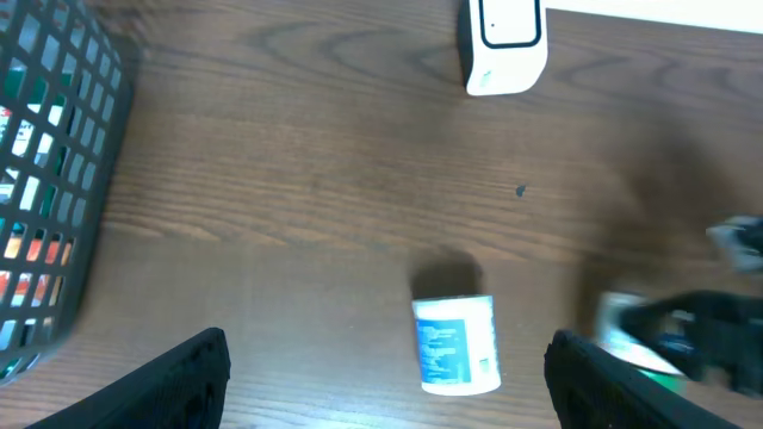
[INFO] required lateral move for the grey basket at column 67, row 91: left
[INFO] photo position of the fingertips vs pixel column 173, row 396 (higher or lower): higher
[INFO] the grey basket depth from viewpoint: 33.6 cm
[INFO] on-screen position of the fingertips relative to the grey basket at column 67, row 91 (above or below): below
